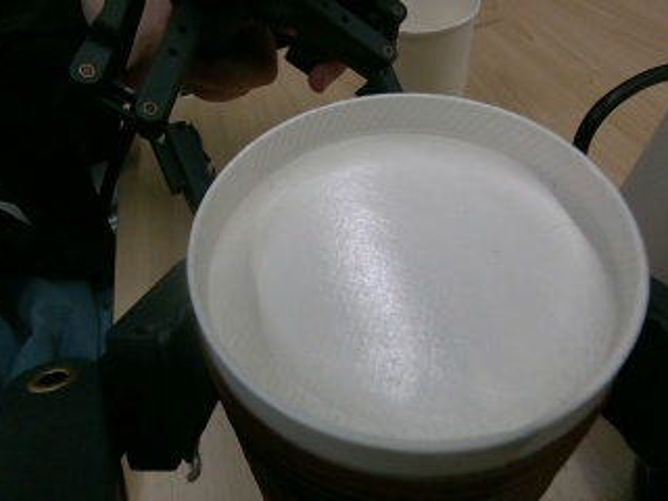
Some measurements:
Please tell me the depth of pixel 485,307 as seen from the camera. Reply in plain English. The distance from the camera to pixel 485,307 is 78 mm.
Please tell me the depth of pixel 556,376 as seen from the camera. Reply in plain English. The distance from the camera to pixel 556,376 is 69 mm.
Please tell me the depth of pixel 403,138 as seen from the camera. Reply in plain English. The distance from the camera to pixel 403,138 is 110 mm.
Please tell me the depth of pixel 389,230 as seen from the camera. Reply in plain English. The distance from the camera to pixel 389,230 is 90 mm.
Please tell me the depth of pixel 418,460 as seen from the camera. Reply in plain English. The distance from the camera to pixel 418,460 is 53 mm.
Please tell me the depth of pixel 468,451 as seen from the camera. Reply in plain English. The distance from the camera to pixel 468,451 is 53 mm.
